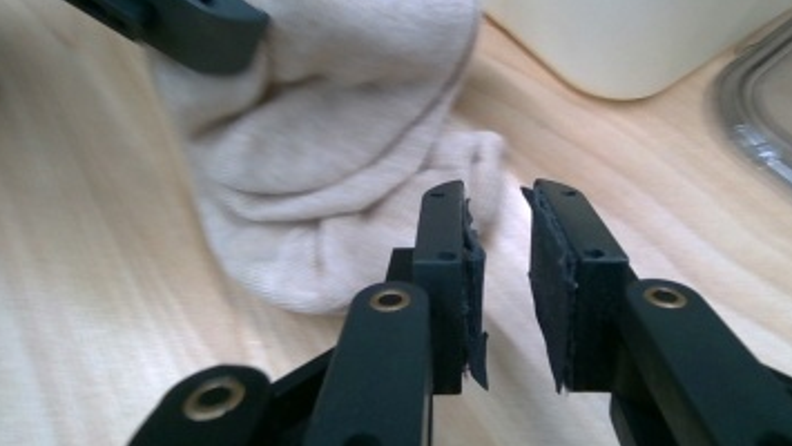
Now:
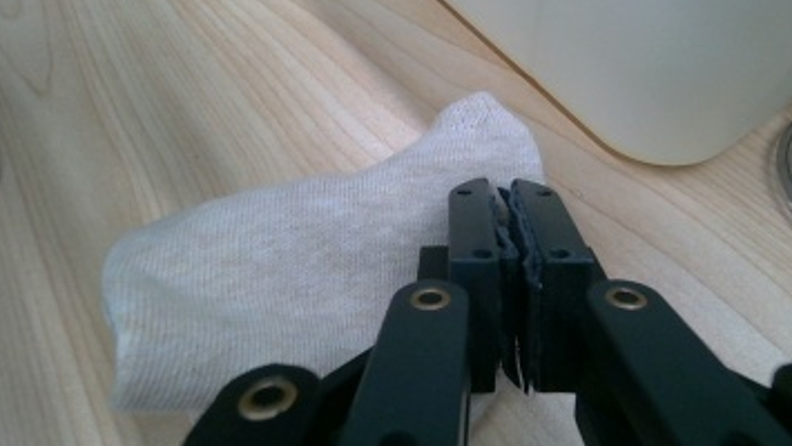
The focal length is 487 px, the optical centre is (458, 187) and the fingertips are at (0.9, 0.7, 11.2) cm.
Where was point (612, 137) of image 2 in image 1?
[573, 75]
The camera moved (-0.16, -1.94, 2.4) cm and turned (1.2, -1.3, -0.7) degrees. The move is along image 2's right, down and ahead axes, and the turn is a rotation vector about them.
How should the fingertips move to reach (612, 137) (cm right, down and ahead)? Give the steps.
Match in image 1: (573, 75)
Lens distortion: small
Corrected for the turn = (573, 75) rotated by (-1.2, 1.3, 0.7) degrees = (585, 87)
Disparity in y = 87 − 137 = -50 px
Pixels from centre = 87 − 187 = -100 px
Depth = (focal length × move down − pixels from centre × move ahead) / disparity = (487 × (-1.94) − (-100) × 2.4) / (-50) = (-944.78 − (-240)) / (-50) = -704.78 / (-50) = 14.1 cm
Right of the camera = (x − centre x) × depth / focal length = (612 − 458) × 14.1 / 487 = 4.5 cm
Down from the camera = (y − centre y) × depth / focal length = (137 − 187) × 14.1 / 487 = -1.4 cm
Offset = (right, down, depth) − fingertips = (4.5, -1.4, 14.1) − (0.9, 0.7, 11.2) = (3.6, -2.1, 2.9) cm
Between the fingers? no
